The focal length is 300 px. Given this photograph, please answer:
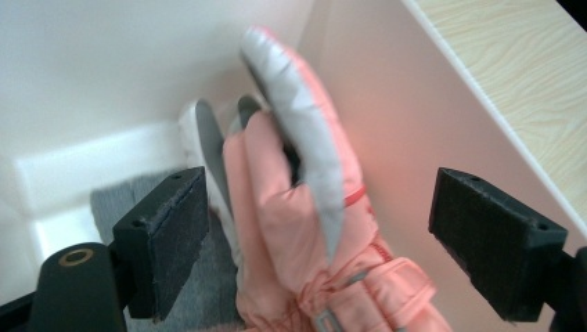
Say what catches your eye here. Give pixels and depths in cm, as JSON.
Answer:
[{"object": "bin wall", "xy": [428, 125], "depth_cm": 17.7}, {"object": "glove", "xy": [298, 208], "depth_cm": 14.8}, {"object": "grey knitted fabric", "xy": [118, 201], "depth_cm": 20.5}]

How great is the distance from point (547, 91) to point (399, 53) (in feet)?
1.178

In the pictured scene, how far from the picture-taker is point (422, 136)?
0.182 m

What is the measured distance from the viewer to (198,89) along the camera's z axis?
0.231 m

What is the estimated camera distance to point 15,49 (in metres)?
0.152

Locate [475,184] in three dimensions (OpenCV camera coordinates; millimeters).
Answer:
(50, 5, 82)

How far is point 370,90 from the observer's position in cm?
20.1

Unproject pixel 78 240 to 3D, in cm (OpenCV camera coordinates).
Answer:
(-13.8, 4.7, 19.1)

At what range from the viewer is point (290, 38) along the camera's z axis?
9.06 inches

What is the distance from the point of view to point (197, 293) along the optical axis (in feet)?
0.639

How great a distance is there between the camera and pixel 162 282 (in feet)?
0.226

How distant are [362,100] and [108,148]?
185mm

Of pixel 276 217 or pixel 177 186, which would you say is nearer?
pixel 177 186

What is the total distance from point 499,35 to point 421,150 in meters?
0.362

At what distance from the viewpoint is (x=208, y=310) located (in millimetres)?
193

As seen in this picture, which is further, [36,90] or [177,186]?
[36,90]

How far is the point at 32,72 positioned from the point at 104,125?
0.054 meters

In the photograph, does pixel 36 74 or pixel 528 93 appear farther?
pixel 528 93
